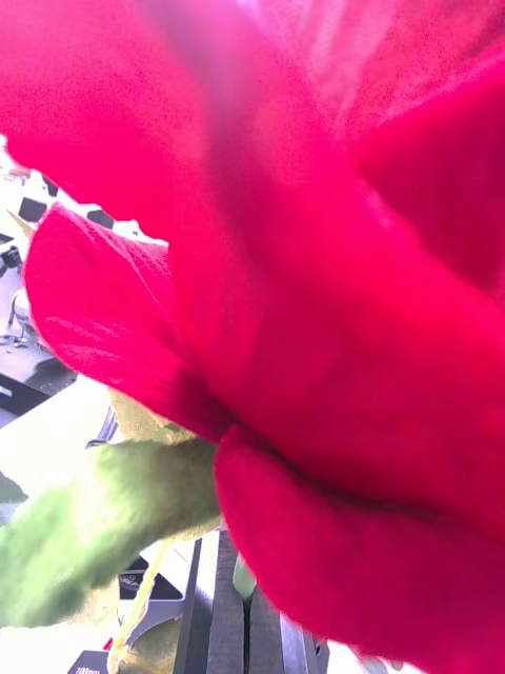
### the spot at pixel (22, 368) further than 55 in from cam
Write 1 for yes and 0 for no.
1

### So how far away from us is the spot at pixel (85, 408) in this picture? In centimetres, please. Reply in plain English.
From the viewpoint of this photo, the spot at pixel (85, 408) is 71 cm away.

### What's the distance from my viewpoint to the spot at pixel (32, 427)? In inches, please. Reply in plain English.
From the lens, the spot at pixel (32, 427) is about 29 in away.

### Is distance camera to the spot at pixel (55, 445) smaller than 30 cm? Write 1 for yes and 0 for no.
0

